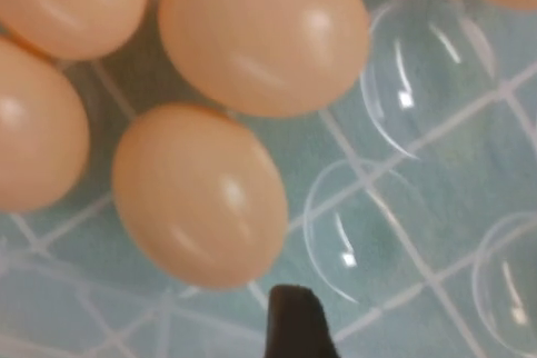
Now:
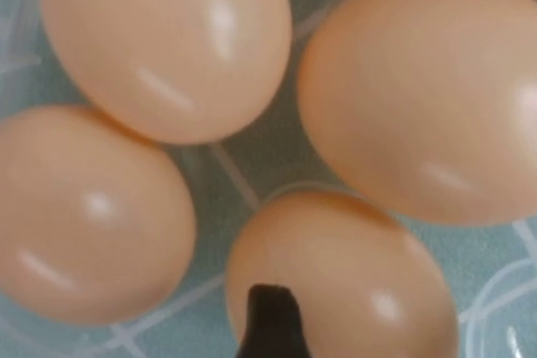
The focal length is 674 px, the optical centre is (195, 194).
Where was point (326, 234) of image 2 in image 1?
[184, 129]
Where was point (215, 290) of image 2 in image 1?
[111, 199]
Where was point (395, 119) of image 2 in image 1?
[221, 35]
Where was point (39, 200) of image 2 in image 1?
out of view
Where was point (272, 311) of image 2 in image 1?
on the gripper
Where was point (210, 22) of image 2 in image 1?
out of view
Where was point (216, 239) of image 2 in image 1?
[111, 157]
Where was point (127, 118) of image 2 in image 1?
[32, 37]
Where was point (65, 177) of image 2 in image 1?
out of view
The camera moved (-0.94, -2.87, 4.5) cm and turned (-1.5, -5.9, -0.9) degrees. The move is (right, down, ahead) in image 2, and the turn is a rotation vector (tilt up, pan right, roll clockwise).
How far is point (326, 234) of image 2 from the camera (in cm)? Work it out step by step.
Same point in image 1: (184, 129)
Lens distortion: small
With the camera's turn undone = (184, 129) rotated by (1.5, 5.9, 0.9) degrees = (255, 111)
Shift in y = 111 - 234 = -123 px
Pixels from centre = 111 - 194 = -83 px
Depth = (focal length · move down - pixels from centre · move ahead) / shift = (674 · (-2.87) - (-83) · 4.5) / (-123) = (-1934.38 - (-373.5)) / (-123) = -1560.88 / (-123) = 12.7 cm
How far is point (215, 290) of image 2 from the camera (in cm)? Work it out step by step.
Same point in image 1: (111, 199)
Lens distortion: small
With the camera's turn undone = (111, 199) rotated by (1.5, 5.9, 0.9) degrees = (181, 181)
Shift in y = 181 - 290 = -109 px
Pixels from centre = 181 - 194 = -13 px
Depth = (focal length · move down - pixels from centre · move ahead) / shift = (674 · (-2.87) - (-13) · 4.5) / (-109) = (-1934.38 - (-58.5)) / (-109) = -1875.88 / (-109) = 17.2 cm
